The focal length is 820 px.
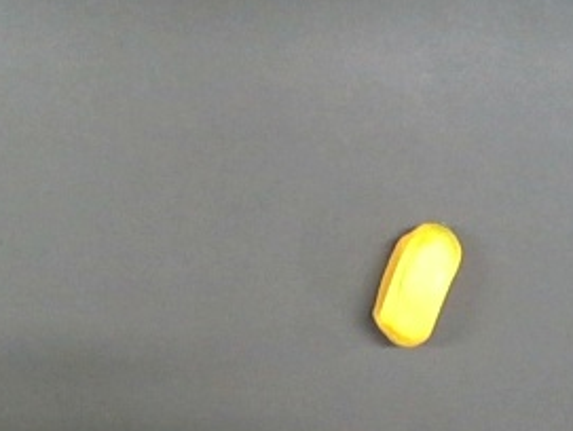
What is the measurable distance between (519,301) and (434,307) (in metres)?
0.080

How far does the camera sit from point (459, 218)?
1.825ft

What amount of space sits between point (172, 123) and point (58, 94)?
3.07 inches

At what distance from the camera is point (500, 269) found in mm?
560

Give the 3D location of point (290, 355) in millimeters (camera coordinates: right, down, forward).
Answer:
(3, 99, 565)

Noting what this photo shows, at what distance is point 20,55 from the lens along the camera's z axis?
0.543m

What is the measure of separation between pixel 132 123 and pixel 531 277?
0.292 meters

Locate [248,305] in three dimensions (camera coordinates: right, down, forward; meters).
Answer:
(-0.026, 0.063, 0.561)

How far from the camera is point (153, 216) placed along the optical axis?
21.84 inches

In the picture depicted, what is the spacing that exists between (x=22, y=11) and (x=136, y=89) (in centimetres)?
9.0

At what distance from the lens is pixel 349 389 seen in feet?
1.864

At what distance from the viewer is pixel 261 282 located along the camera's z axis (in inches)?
22.04

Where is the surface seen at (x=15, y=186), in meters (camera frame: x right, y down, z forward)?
(-0.183, -0.019, 0.552)

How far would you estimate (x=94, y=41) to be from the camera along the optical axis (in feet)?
1.780

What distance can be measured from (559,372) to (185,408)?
0.869ft

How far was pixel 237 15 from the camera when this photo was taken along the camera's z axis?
0.541m

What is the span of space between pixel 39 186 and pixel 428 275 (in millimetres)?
266

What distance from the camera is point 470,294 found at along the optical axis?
56.2 cm
